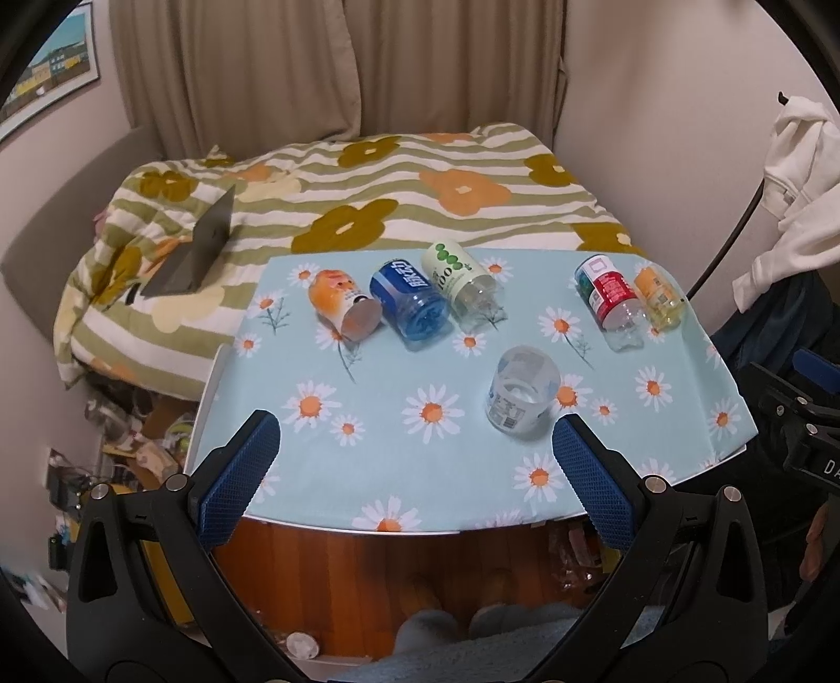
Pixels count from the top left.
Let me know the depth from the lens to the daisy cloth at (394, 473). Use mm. 290 mm
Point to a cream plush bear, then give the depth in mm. not visible
